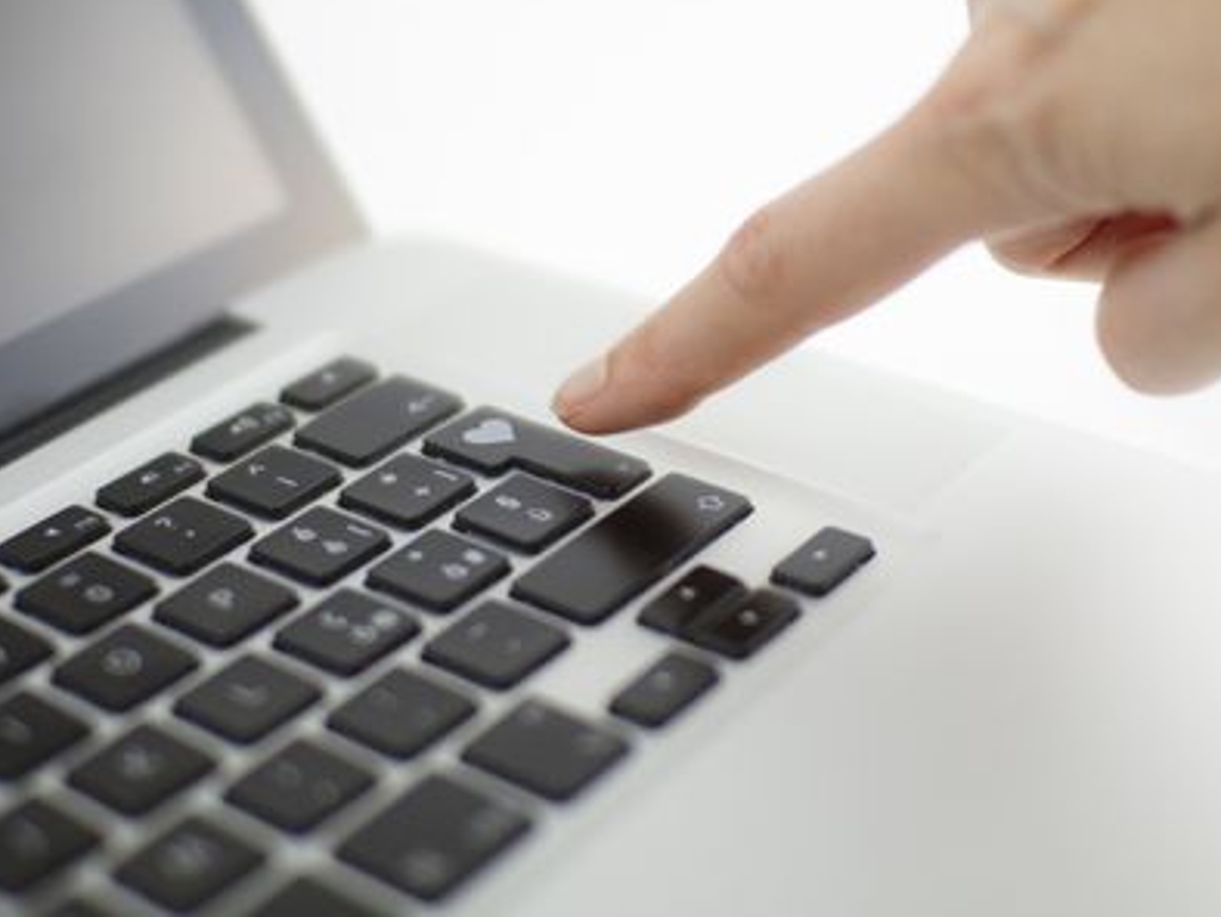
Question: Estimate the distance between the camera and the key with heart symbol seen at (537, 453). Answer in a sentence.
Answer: The camera sees the key with heart symbol seen at (537, 453) at a depth of 41.4 centimetres.

